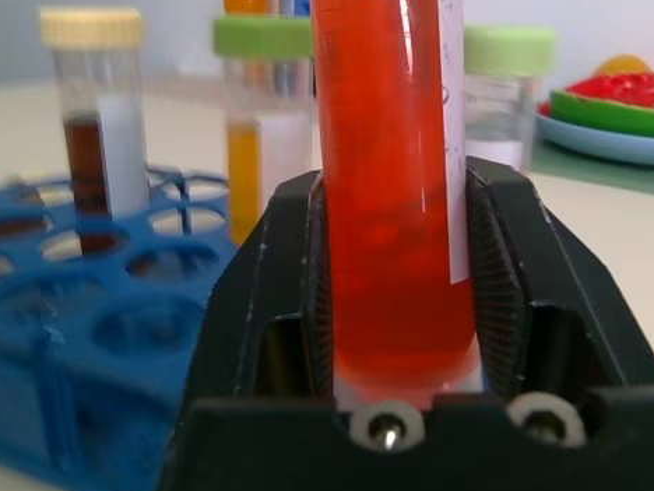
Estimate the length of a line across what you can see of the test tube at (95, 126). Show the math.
Actual size: about 7.7 cm
Opposite edges: (91, 8), (98, 214)
Size in the image = sqrt((98 - 91)^2 + (214 - 8)^2) = 206 px
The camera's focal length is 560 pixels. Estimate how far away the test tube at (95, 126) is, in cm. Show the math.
Distance = focal length * actual size / size in the image = 560 * 7.7 / 206 = 20.9 cm
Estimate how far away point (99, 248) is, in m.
0.203
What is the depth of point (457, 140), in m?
0.093
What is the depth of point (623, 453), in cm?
5.2
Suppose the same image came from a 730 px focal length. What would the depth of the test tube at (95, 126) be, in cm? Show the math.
Distance = focal length * actual size / size in the image = 730 * 7.7 / 206 = 27.3 cm
